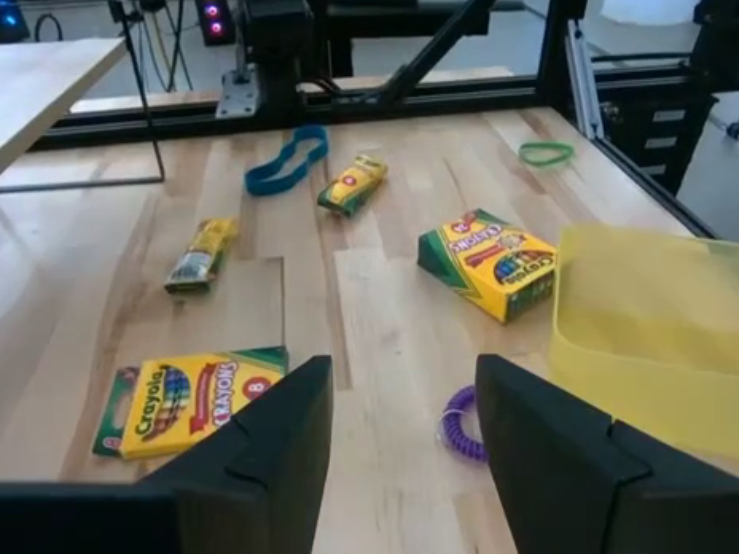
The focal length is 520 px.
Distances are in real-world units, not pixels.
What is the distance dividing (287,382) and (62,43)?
0.543m

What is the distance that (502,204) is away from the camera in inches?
20.20

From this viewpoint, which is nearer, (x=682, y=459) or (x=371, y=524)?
(x=682, y=459)

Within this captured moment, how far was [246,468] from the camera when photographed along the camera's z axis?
60 millimetres

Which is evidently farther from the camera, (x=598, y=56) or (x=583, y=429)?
(x=598, y=56)

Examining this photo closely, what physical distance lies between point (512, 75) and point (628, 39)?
11.869 feet

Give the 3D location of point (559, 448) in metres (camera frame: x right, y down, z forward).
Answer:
(0.027, 0.024, 0.072)

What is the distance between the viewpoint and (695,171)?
2465 mm

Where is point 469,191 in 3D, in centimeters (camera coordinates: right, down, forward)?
(10.2, -8.8, 53.5)

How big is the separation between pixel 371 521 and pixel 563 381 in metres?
0.132

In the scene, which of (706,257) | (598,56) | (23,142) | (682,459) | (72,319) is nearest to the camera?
(682,459)

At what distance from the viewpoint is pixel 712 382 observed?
0.842 ft

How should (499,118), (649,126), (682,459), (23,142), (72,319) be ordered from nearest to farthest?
(682,459) < (23,142) < (72,319) < (499,118) < (649,126)

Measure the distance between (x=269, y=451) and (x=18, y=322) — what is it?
1.386 feet

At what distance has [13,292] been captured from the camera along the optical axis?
0.426 metres

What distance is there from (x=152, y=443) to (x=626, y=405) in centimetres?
27.2

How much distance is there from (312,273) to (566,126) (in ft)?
1.363

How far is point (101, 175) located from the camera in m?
0.588

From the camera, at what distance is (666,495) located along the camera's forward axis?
2.11 inches

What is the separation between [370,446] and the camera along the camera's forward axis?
0.993 feet

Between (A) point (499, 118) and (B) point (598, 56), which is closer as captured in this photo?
(A) point (499, 118)

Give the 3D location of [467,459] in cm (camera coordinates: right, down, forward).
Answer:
(5.6, 10.4, 29.4)

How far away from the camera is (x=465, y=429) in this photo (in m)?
0.308
